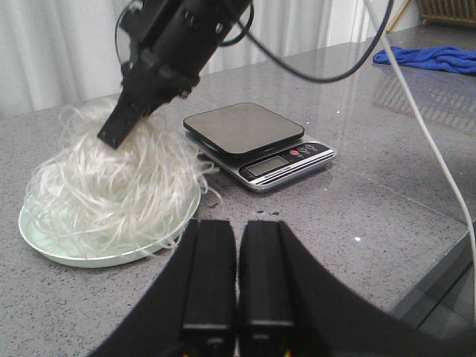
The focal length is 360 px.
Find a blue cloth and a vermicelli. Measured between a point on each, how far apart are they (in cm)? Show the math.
Blue cloth: at (431, 59), depth ≈ 92.5 cm
Vermicelli: at (112, 187), depth ≈ 32.9 cm
Gap in the image plane ≈ 66.2 cm
Depth gap = 92.5 - 32.9 = 59.6 cm
Straight-line distance = sqrt(gap in the image plane^2 + depth gap^2) = sqrt(66.2^2 + 59.6^2) = 89.1 cm
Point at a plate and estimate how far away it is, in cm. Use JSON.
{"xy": [74, 259], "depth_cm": 31.5}
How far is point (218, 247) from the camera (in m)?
0.097
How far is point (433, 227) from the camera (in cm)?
38.6
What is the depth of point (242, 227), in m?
0.383
